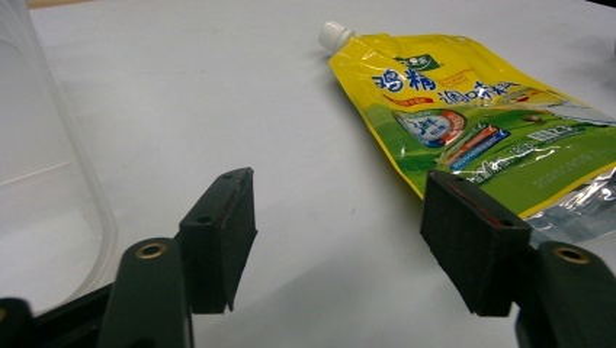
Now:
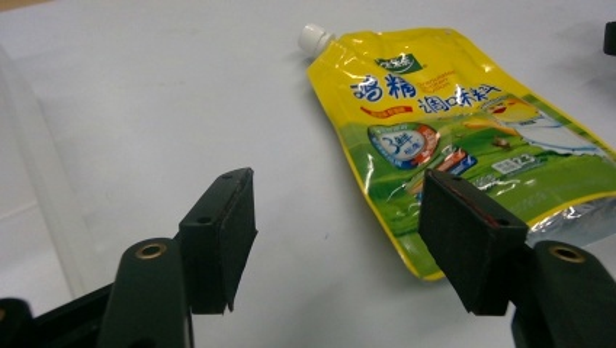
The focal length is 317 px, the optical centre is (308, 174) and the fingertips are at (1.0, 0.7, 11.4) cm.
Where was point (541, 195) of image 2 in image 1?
[585, 156]
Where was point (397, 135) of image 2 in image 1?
[421, 120]
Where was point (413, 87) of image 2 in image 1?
[432, 81]
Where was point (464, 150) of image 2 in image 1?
[494, 125]
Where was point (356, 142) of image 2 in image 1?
[383, 121]
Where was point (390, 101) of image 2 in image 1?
[411, 92]
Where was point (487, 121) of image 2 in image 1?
[512, 105]
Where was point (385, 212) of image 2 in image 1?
[418, 181]
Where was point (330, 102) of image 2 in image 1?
[353, 89]
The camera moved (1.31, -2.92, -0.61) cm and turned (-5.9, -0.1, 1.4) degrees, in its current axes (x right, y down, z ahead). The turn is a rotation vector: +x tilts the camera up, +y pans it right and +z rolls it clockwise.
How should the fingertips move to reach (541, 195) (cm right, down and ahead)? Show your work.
Match in image 1: (585, 156)
Lens distortion: small
Without the rotation = (585, 156) rotated by (5.9, 0.1, -1.4) degrees = (588, 116)
Parallax in y = 116 - 195 = -79 px
Pixels from centre = 116 - 174 = -58 px
Depth = (focal length × move down - pixels from centre × move ahead) / parallax = (317 × (-2.92) - (-58) × (-0.61)) / (-79) = (-925.64 - 35.38) / (-79) = -961.02 / (-79) = 12.2 cm
Right of the camera = (x - centre x) × depth / focal length = (541 - 308) × 12.2 / 317 = 9.0 cm
Down from the camera = (y - centre y) × depth / focal length = (195 - 174) × 12.2 / 317 = 0.8 cm
From the fingertips = (right, down, depth) - fingertips = (9.0, 0.8, 12.2) - (1.0, 0.7, 11.4) = (8.0, 0.1, 0.8) cm
Is that point where the fingertips would close? no
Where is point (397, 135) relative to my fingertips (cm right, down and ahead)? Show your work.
Match in image 1: (421, 120)
Lens distortion: small
Without the rotation = (421, 120) rotated by (5.9, 0.1, -1.4) degrees = (423, 83)
Parallax in y = 83 - 135 = -52 px
Pixels from centre = 83 - 174 = -91 px
Depth = (focal length × move down - pixels from centre × move ahead) / parallax = (317 × (-2.92) - (-91) × (-0.61)) / (-52) = (-925.64 - 55.51) / (-52) = -981.15 / (-52) = 18.9 cm
Right of the camera = (x - centre x) × depth / focal length = (397 - 308) × 18.9 / 317 = 5.3 cm
Down from the camera = (y - centre y) × depth / focal length = (135 - 174) × 18.9 / 317 = -2.3 cm
From the fingertips = (right, down, depth) - fingertips = (5.3, -2.3, 18.9) - (1.0, 0.7, 11.4) = (4.3, -3.0, 7.5) cm
Is that point where the fingertips would close? no
